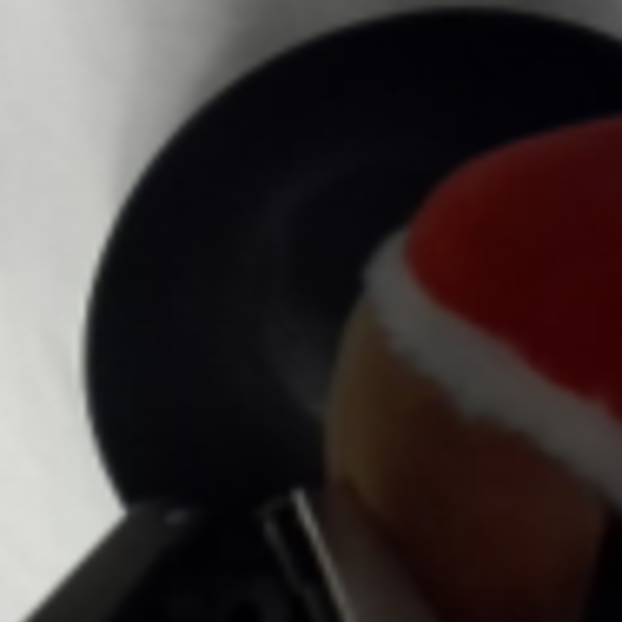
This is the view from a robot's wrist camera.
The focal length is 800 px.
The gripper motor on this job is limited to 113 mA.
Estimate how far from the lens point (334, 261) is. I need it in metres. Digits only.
0.249

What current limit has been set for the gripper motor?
113 mA

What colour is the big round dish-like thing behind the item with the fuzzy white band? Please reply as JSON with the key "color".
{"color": "black"}

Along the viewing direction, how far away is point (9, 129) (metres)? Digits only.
0.246

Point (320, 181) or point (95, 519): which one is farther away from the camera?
point (95, 519)

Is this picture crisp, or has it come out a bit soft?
Soft and blurry

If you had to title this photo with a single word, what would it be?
Curves

